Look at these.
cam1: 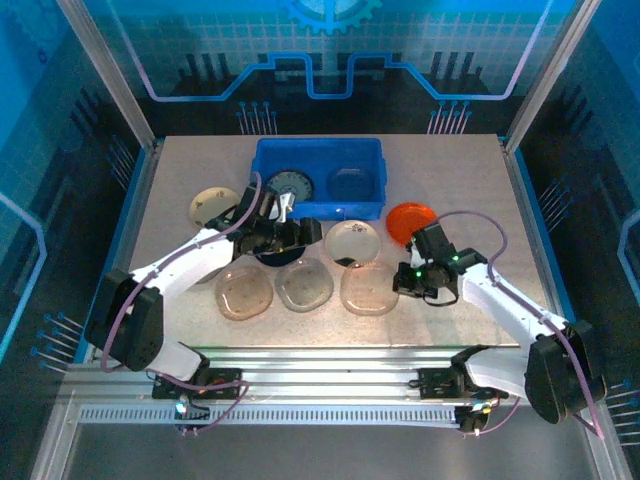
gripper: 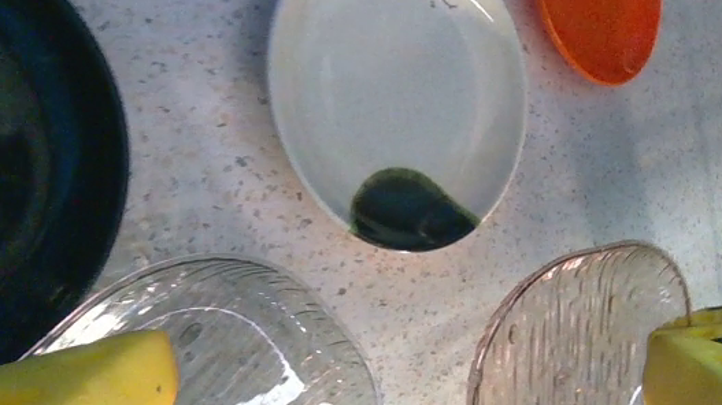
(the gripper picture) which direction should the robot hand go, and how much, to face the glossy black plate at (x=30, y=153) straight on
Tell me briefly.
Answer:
11 cm left and 0 cm up, then it's aligned.
